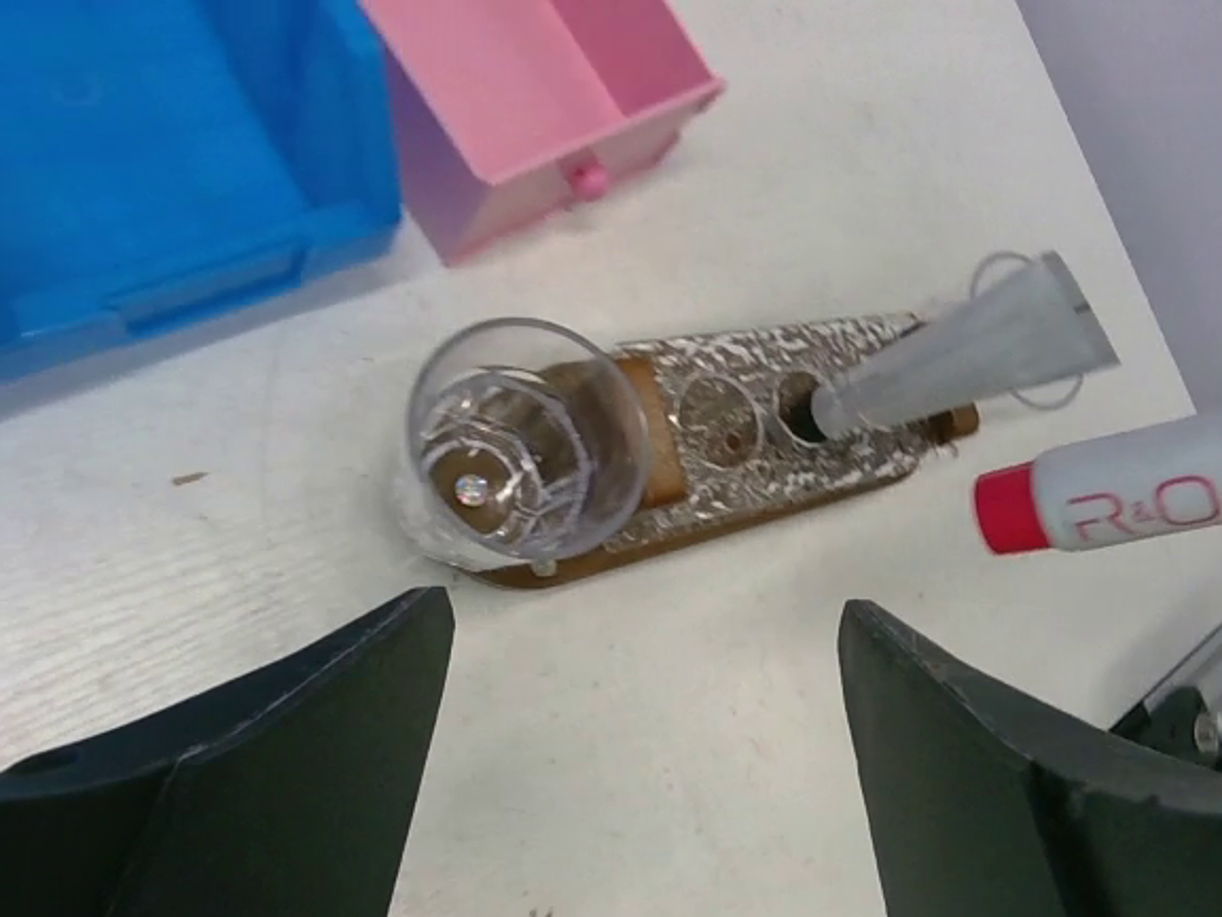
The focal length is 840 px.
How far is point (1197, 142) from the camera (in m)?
0.65
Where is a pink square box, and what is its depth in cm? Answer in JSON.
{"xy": [549, 87], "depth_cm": 44.2}
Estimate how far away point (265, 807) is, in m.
0.09
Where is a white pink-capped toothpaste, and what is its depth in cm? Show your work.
Pixel: (1140, 496)
Endpoints: (1158, 424), (1177, 533)
Apparent size = sqrt((1177 - 1158)^2 + (533 - 424)^2) = 111 px
Actual size: about 2.9 cm
Distance = focal length * actual size / apparent size = 840 * 2.9 / 111 = 21.9 cm
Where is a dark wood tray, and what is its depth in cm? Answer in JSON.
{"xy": [729, 496], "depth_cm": 33.6}
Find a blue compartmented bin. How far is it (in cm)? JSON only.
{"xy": [164, 147], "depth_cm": 34.5}
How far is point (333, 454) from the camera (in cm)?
35.7
